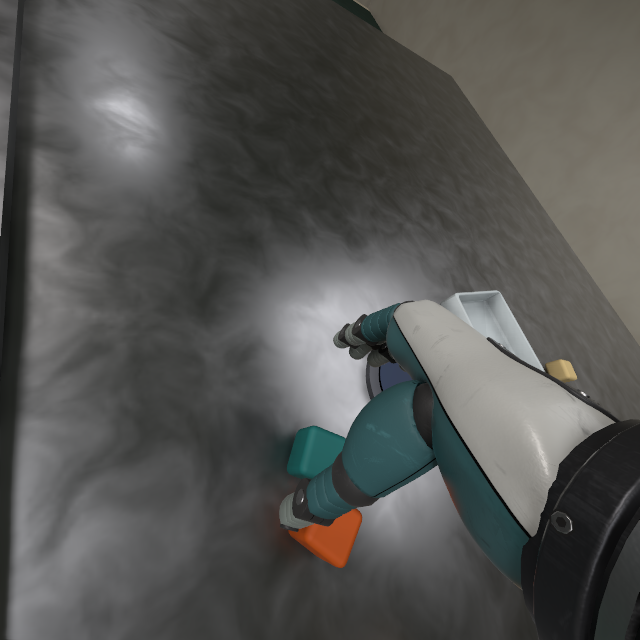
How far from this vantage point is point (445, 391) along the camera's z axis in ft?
0.273

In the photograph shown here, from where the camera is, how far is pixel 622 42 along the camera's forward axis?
2376mm

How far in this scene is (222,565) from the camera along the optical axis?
20.3cm

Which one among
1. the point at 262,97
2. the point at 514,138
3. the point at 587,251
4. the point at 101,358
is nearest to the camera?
the point at 101,358

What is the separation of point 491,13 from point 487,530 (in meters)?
5.063

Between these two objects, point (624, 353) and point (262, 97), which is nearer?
point (262, 97)

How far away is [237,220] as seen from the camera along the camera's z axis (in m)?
0.345

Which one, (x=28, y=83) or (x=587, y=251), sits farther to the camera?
(x=587, y=251)

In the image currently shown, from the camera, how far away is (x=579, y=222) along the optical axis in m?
2.706

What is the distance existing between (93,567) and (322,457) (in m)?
0.159

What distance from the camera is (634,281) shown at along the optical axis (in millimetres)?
2440

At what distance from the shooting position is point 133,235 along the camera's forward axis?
277 millimetres

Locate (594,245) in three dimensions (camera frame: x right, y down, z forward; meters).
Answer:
(2.578, -0.700, 2.632)

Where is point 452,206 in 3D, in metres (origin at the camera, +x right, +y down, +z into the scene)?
(0.313, -0.268, 0.662)

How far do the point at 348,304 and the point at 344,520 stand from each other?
235 millimetres

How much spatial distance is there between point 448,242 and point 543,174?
11.111 feet

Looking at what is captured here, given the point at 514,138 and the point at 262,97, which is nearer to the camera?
the point at 262,97

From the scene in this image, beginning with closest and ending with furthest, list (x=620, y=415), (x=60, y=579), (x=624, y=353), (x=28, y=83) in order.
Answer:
1. (x=60, y=579)
2. (x=28, y=83)
3. (x=620, y=415)
4. (x=624, y=353)

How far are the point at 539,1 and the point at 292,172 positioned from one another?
4408 millimetres

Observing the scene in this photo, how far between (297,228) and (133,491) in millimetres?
328

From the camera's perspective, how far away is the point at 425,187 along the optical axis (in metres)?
0.638

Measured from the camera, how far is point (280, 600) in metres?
0.210

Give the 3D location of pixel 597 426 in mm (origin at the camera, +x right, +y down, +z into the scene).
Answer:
(62, 24, 63)
